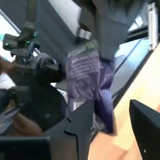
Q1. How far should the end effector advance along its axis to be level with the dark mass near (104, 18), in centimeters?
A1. Roughly 3.7 cm ahead of the tips.

